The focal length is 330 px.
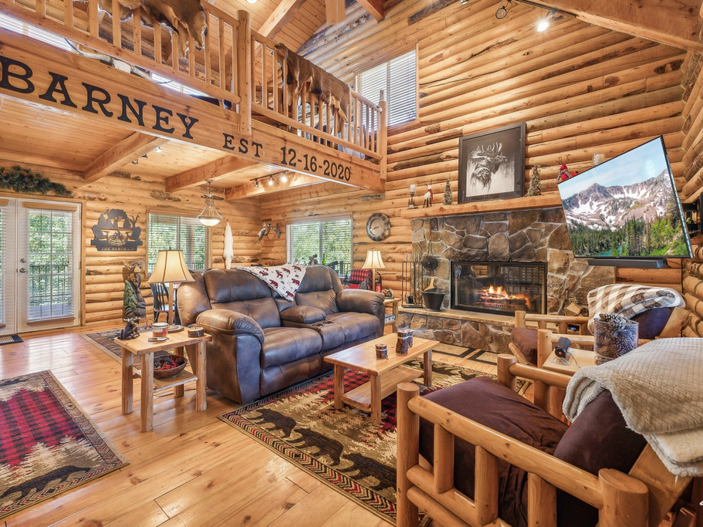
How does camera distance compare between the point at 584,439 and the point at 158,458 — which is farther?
the point at 158,458

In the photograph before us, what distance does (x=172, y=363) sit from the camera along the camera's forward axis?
248 cm

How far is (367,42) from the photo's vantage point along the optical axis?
5.95 meters

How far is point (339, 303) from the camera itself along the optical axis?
13.4ft

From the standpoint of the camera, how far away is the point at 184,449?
78.3 inches

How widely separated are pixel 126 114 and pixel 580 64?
15.8ft

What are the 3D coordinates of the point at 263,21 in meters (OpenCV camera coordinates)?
(-1.55, -4.22, 5.64)

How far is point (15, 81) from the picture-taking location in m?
2.03

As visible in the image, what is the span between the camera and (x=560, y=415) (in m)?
1.76

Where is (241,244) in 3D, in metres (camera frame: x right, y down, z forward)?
(-2.63, -0.46, 7.67)

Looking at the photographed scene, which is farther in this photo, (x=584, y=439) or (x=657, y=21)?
(x=657, y=21)

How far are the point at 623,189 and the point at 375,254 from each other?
302 centimetres

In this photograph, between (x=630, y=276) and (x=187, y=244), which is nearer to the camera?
(x=630, y=276)

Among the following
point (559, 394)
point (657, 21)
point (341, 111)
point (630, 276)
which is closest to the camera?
point (559, 394)

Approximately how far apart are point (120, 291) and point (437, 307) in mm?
5479

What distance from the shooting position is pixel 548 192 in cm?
412

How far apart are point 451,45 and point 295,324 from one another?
4674 millimetres

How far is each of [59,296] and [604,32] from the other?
27.2 feet

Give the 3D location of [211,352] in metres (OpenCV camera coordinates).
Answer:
(-1.17, 0.74, 2.67)

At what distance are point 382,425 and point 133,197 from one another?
6092mm

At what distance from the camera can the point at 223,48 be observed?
295cm

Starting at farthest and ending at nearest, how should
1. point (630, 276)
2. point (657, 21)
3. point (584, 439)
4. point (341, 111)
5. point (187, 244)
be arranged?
point (187, 244) → point (341, 111) → point (630, 276) → point (657, 21) → point (584, 439)

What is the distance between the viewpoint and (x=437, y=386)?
2.94m
